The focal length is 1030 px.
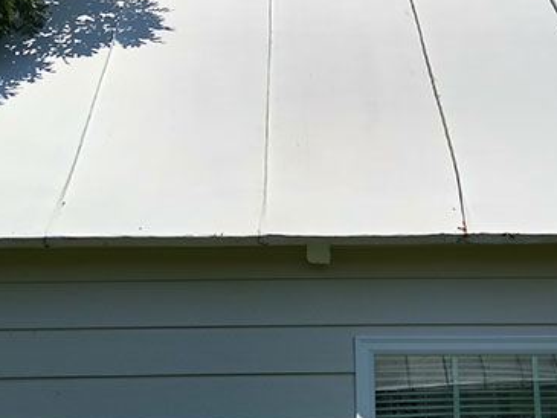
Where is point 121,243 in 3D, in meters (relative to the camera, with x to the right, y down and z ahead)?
(-0.58, 0.13, 3.90)

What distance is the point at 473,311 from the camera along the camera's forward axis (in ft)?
13.3

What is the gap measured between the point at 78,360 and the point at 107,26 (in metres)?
1.97

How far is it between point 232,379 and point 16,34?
228 cm

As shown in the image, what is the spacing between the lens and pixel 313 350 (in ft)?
13.2

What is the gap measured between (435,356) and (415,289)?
272 mm

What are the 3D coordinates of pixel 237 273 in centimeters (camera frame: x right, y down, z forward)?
(-16, 25, 412)

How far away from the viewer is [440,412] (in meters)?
4.00

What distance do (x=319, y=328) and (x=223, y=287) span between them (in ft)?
1.36

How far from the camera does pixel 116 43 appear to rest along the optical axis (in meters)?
5.15

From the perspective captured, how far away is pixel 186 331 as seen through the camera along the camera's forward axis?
4.07 meters

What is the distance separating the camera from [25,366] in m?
4.06

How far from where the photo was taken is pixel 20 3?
532cm

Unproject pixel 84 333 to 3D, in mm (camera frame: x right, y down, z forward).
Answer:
(-750, 480, 4089)

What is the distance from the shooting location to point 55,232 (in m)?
3.90

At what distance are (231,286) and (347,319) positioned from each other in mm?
477

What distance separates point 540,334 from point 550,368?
135 millimetres

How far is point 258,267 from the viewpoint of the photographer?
13.5 ft
